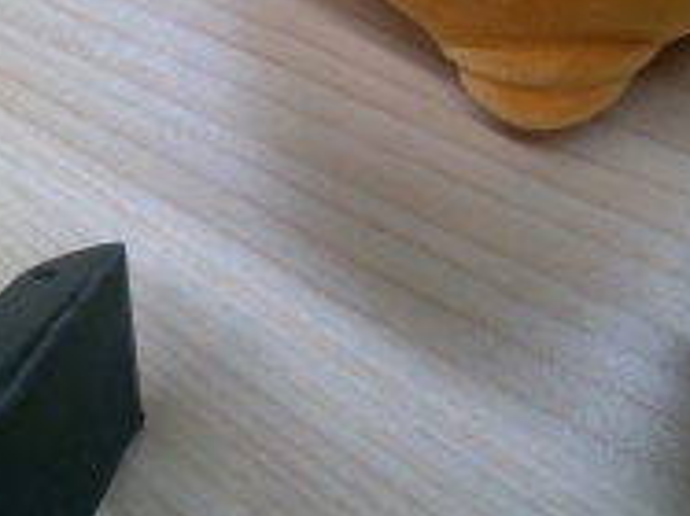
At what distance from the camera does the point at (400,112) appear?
13.0 cm
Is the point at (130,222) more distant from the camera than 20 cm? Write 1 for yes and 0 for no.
0
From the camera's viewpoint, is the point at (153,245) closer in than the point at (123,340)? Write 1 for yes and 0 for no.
0
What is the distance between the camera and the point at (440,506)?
10.3 cm
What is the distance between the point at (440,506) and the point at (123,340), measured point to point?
4.6 cm
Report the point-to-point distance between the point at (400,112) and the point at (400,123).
0.2 cm
